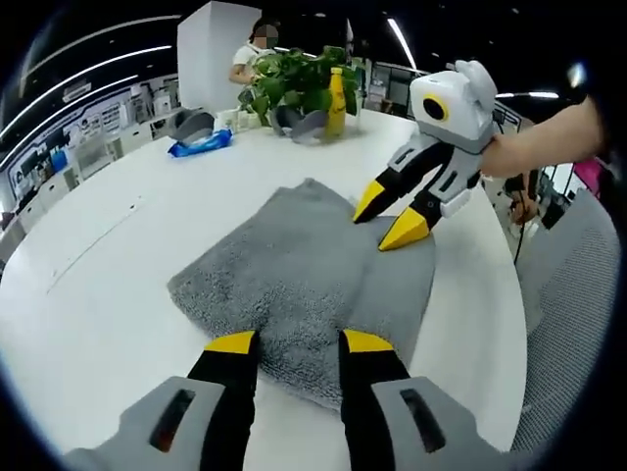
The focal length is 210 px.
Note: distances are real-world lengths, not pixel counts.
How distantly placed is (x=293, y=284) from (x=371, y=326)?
63 mm

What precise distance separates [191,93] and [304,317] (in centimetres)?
370.6

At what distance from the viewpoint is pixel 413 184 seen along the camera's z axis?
0.197m

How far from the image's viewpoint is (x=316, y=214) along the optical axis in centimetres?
20.8

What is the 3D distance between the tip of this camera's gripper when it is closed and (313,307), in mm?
13

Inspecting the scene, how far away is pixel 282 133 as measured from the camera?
0.510 meters

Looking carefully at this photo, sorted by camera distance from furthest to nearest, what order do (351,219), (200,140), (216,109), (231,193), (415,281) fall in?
(216,109), (200,140), (231,193), (351,219), (415,281)

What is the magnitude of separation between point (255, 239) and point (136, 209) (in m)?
0.252

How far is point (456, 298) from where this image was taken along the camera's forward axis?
15.4 cm

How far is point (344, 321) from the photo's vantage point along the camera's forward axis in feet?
0.393

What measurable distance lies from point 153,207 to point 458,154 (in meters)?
0.401

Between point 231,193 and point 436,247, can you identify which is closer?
point 436,247

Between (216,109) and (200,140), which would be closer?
(200,140)

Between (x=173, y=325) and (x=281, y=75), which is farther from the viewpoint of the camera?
(x=281, y=75)

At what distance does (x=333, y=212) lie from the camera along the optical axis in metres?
0.214

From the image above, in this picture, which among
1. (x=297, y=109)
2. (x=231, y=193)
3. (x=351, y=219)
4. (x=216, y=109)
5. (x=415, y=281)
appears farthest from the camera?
(x=216, y=109)

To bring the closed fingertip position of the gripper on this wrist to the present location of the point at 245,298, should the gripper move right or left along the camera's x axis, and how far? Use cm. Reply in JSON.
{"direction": "left", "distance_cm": 3.6}

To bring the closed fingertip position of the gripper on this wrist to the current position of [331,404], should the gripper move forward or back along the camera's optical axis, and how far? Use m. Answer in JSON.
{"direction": "back", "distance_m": 0.033}

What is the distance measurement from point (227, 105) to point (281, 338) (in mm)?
3367

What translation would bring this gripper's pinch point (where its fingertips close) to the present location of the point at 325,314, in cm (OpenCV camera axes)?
(1.5, -0.4, -0.3)

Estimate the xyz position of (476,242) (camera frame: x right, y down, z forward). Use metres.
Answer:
(0.242, 0.006, 0.219)

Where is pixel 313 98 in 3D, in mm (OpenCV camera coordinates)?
(22, -364, 451)

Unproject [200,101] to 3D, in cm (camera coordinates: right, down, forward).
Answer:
(-159.5, -208.2, 234.3)

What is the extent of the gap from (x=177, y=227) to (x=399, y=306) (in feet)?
0.829

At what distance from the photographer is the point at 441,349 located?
0.120 m

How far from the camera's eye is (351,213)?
0.707 ft

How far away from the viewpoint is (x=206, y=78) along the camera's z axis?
2070 millimetres
